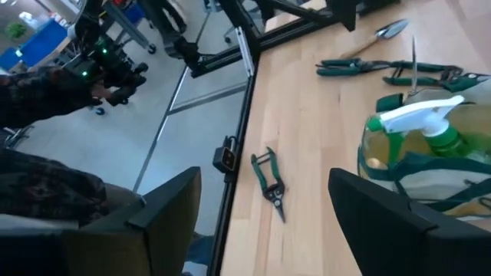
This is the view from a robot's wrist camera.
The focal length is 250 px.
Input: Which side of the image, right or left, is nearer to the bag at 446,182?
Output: right
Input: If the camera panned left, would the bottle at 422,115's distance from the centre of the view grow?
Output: yes
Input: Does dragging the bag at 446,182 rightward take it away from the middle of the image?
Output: yes
